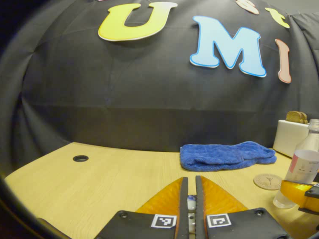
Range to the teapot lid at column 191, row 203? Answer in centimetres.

The depth of the teapot lid at column 191, row 203 is 9.0 centimetres.

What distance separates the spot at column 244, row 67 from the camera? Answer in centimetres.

From the viewpoint of this photo, the spot at column 244, row 67 is 44.4 centimetres away.

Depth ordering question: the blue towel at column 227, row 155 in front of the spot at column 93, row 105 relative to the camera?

yes

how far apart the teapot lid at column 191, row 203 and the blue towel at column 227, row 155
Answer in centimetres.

The teapot lid at column 191, row 203 and the blue towel at column 227, row 155 are 35.9 centimetres apart.

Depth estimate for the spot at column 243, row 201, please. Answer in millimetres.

From the viewpoint of this photo, the spot at column 243, row 201 is 189 millimetres away.

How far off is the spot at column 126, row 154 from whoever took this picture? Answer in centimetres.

The depth of the spot at column 126, row 154 is 47.7 centimetres.

